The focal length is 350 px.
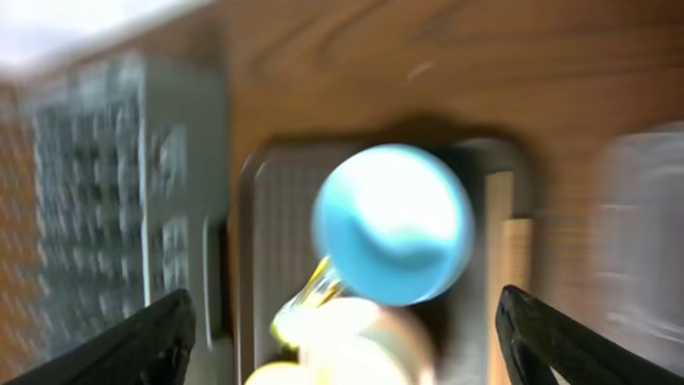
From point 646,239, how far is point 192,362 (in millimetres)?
418

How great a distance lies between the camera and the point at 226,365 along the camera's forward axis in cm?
41.0

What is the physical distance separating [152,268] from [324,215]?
198 millimetres

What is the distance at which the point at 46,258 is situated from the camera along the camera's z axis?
619 mm

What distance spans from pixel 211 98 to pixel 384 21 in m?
0.23

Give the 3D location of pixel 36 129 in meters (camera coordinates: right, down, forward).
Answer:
(-0.495, -0.100, 0.562)

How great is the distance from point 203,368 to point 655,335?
405 millimetres

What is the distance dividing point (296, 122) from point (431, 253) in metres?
0.20

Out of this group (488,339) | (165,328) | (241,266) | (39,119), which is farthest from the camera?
(39,119)

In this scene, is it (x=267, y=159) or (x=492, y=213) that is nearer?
(x=492, y=213)

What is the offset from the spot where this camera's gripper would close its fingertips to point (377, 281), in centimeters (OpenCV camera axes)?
(3.3, 4.2, 20.1)

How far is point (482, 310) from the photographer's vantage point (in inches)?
10.75

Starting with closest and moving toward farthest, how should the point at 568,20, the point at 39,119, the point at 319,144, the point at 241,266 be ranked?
the point at 568,20, the point at 319,144, the point at 241,266, the point at 39,119

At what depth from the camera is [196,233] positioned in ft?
1.28

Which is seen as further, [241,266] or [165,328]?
[241,266]

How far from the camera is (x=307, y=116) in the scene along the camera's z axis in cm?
36.5

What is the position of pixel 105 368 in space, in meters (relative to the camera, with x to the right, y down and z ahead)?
(-0.042, 0.032, 0.061)

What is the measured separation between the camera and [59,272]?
23.24 inches

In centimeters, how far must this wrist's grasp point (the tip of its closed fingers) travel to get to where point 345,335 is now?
17.2

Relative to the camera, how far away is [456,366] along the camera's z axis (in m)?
0.29

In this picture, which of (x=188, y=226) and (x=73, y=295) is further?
(x=73, y=295)

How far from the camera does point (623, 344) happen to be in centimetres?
22.7

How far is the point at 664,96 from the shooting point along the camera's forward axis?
0.697ft

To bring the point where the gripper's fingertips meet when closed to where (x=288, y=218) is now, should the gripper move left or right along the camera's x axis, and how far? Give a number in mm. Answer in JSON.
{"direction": "left", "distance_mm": 55}

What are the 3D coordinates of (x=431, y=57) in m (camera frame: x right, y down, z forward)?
(0.078, -0.113, 0.292)

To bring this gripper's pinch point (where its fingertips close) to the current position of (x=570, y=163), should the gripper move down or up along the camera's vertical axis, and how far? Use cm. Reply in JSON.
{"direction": "up", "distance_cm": 5.4}

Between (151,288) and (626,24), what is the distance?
1.482 feet
